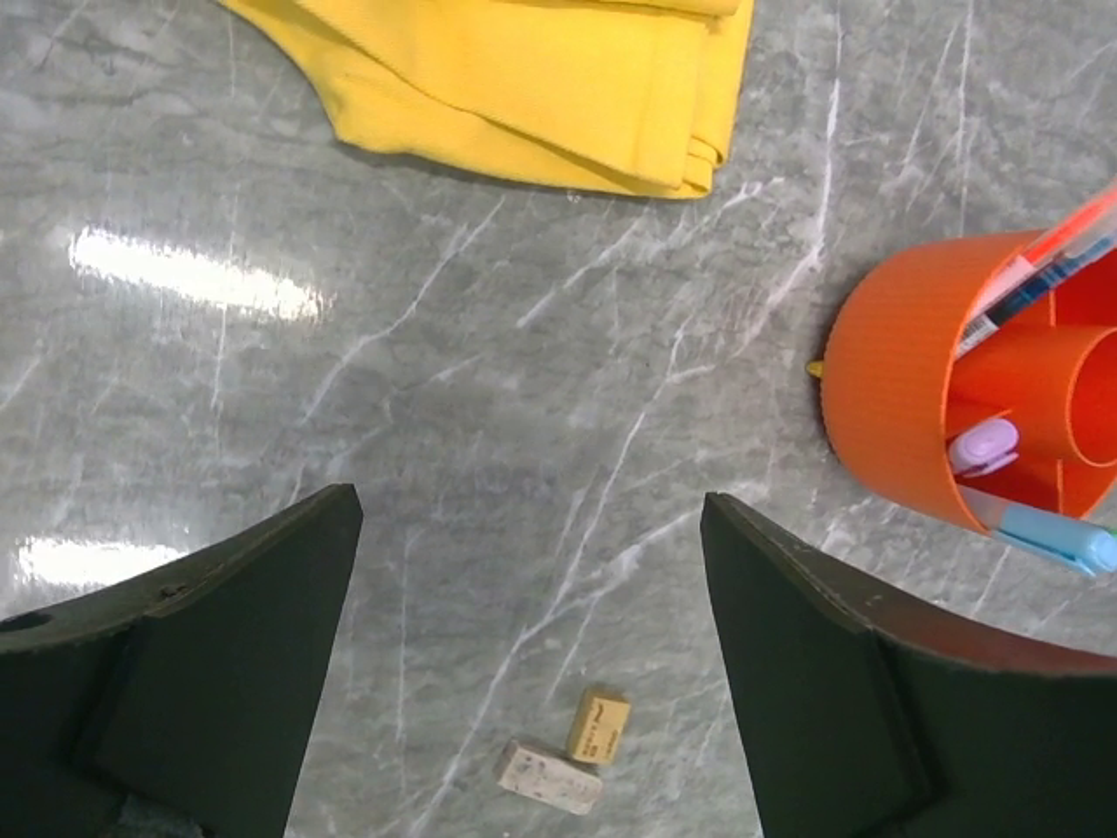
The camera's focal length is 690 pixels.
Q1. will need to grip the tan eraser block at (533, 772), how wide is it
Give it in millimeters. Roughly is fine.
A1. about 23 mm

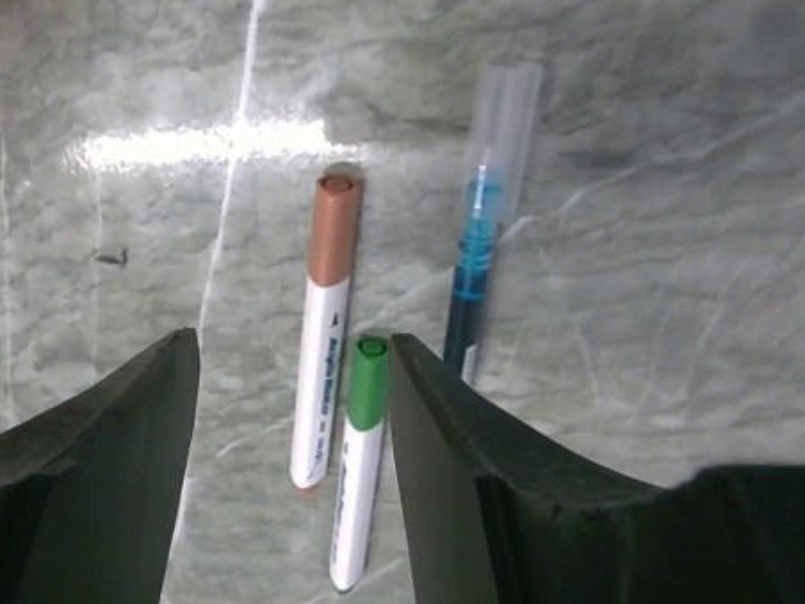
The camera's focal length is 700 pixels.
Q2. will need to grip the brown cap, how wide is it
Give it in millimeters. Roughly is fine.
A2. about 13 mm

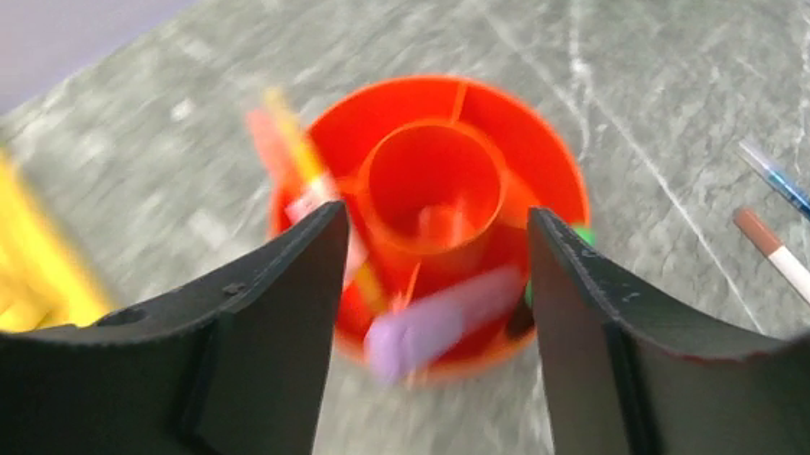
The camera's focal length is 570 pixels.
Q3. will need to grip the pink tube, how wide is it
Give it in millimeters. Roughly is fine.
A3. about 22 mm

